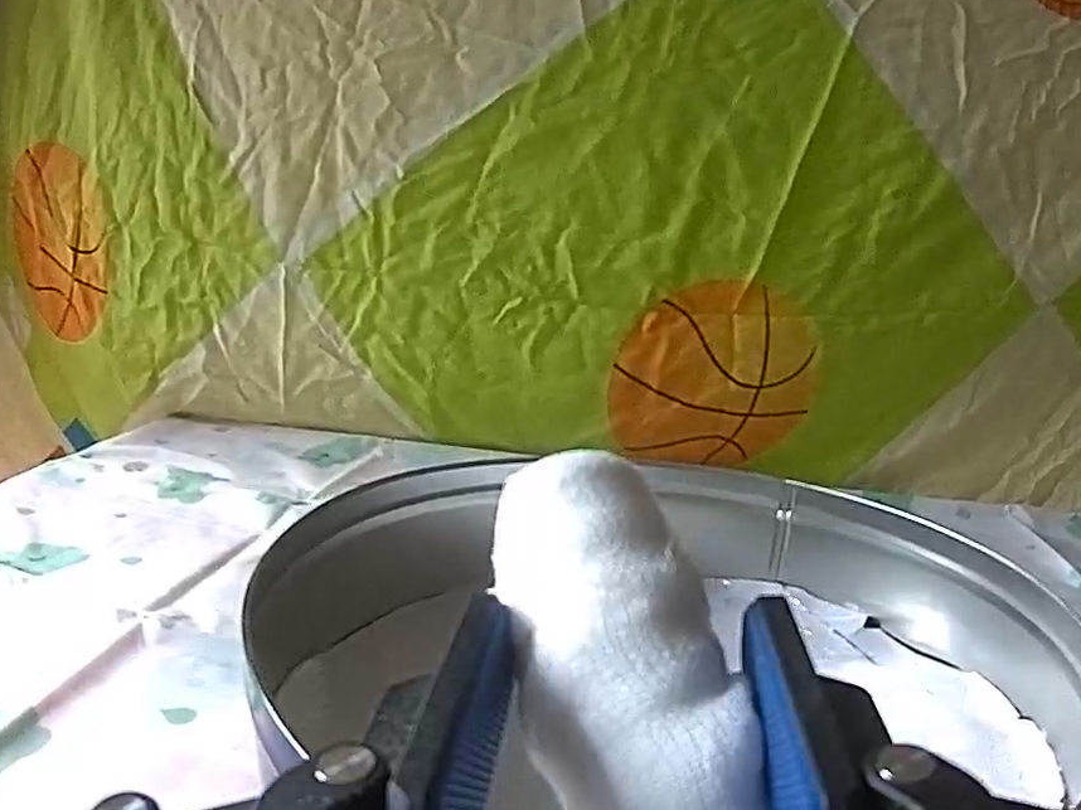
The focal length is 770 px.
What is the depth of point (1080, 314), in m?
0.53
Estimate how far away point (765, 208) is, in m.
0.50
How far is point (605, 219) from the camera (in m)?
0.51
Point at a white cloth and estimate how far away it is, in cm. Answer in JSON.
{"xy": [636, 726], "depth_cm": 10.1}
